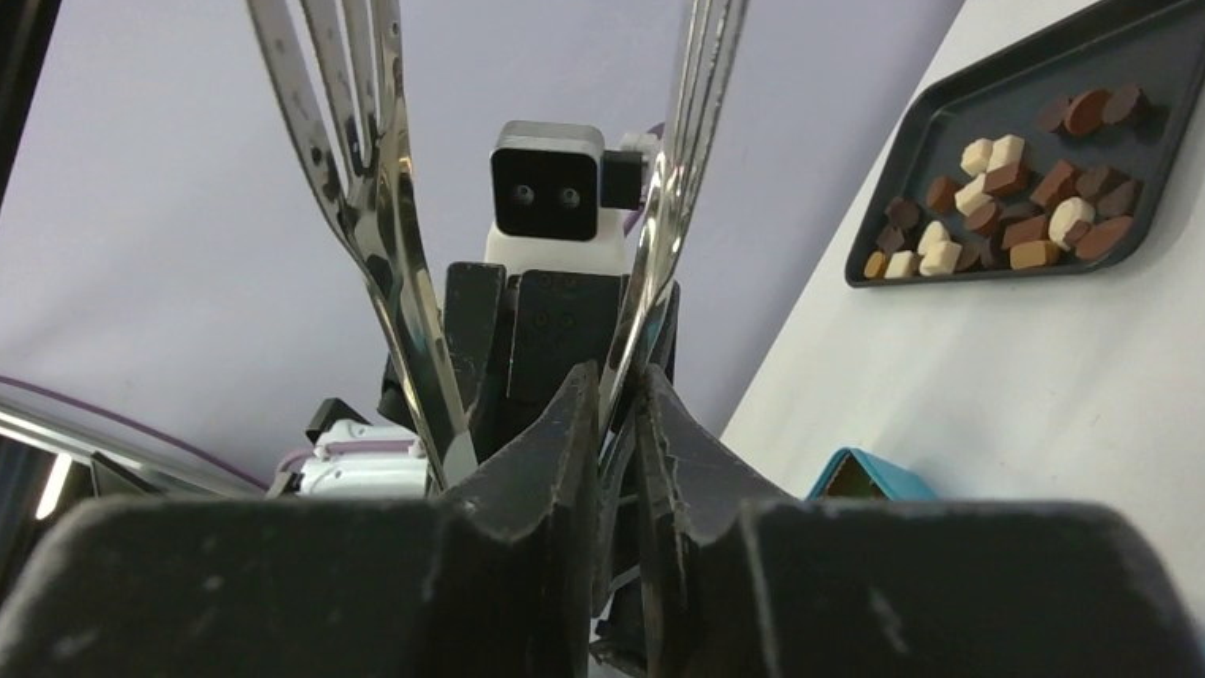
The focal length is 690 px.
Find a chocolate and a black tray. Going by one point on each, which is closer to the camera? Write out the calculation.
Chocolate: at (1104, 235), depth ≈ 43.7 cm
Black tray: at (1142, 37), depth ≈ 51.1 cm
Comparison: 43.7 < 51.1
Closer to the camera: chocolate
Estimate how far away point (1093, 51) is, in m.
0.557
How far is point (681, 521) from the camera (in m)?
0.068
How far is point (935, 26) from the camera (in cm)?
83.9
